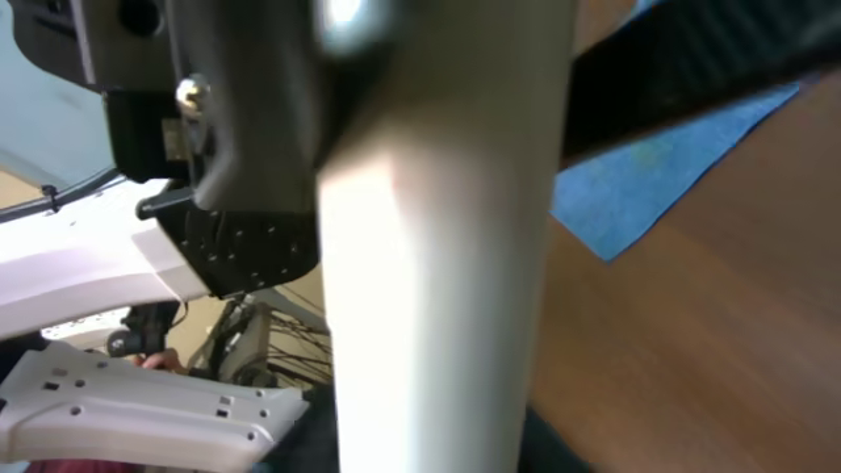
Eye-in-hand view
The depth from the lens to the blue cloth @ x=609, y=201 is 45.8 centimetres.
